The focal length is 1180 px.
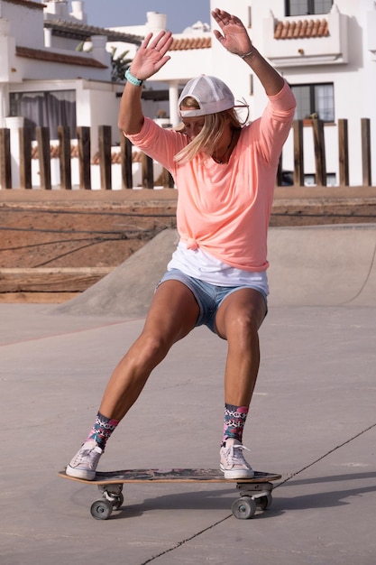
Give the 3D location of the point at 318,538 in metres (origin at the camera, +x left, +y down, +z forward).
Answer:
(-0.47, 0.93, 4.27)

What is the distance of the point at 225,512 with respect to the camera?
15.4 feet

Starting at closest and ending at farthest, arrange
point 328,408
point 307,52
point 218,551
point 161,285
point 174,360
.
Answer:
point 218,551 < point 161,285 < point 328,408 < point 174,360 < point 307,52

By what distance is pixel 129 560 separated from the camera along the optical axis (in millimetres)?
4055

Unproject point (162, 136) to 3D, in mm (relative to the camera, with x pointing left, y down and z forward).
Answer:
(108, -624, 5051)

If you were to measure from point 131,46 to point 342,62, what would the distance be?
1253 inches

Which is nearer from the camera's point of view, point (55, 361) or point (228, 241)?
point (228, 241)

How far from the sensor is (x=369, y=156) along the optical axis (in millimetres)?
21344

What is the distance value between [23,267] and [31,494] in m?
10.9

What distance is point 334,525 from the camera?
4.44 metres

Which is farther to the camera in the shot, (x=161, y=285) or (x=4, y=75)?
(x=4, y=75)

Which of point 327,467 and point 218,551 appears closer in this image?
point 218,551

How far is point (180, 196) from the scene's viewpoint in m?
5.01

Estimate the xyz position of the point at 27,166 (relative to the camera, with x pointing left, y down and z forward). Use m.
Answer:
(2.76, -1.99, 20.27)

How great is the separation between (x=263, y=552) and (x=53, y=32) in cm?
5285

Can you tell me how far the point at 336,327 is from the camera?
10914 mm

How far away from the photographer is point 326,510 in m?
4.69

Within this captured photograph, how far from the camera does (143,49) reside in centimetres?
500

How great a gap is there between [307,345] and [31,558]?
19.6 feet

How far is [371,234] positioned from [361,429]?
7728mm

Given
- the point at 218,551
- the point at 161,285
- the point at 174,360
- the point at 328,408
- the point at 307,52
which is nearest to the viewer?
the point at 218,551

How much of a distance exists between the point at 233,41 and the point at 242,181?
1.87 feet

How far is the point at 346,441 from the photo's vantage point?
6.05 meters
